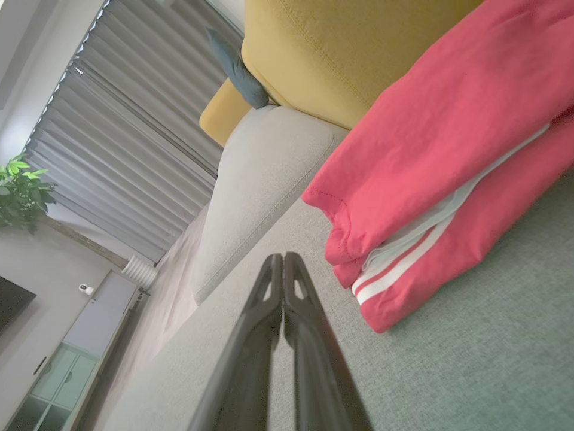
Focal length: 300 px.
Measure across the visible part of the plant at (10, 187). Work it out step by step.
Physical size ~ 67.1 cm
Edges: (10, 160), (12, 227)
Size in the image = sqrt((12 - 10)**2 + (227 - 160)**2) = 67 px
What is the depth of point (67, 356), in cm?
213.2
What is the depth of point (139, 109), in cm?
337.0
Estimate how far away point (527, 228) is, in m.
0.155
